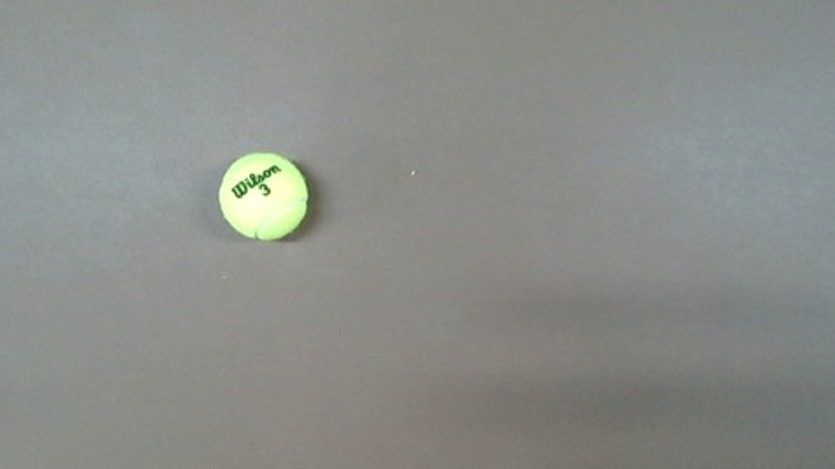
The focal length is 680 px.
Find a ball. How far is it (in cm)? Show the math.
Position in the image: (262, 194)
Endpoints: (218, 196), (306, 196)
Size in the image = 306 - 218 = 88 px
True size: about 6.7 cm
Distance from the camera = focal length * true size / size in the image = 680 * 6.7 / 88 = 51.8 cm
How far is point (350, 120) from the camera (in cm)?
56.8
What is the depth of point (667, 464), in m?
0.611
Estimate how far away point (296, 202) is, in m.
0.528
